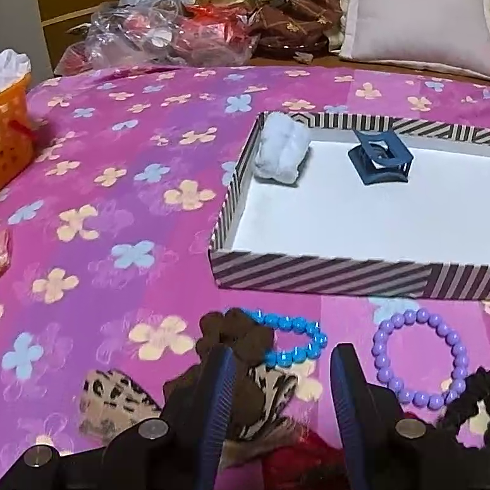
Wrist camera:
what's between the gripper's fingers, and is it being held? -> nothing is clearly gripped; the fingers are open over hair accessories
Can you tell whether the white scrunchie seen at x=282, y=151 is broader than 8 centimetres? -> no
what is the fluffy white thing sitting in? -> the box with striped sides
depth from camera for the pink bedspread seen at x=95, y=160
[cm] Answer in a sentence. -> I'd estimate 43.1 centimetres.
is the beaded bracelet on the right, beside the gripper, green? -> no, the beaded bracelet on the right is purple.
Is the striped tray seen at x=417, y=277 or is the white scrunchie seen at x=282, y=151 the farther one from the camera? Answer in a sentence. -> The more distant is the white scrunchie.
